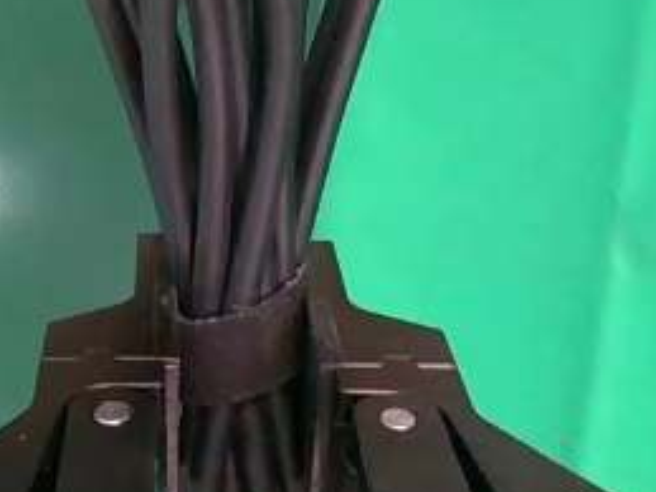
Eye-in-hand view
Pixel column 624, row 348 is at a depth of 0.347 metres.
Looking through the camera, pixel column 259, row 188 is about 0.139 metres away.
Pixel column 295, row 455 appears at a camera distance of 0.148 metres.
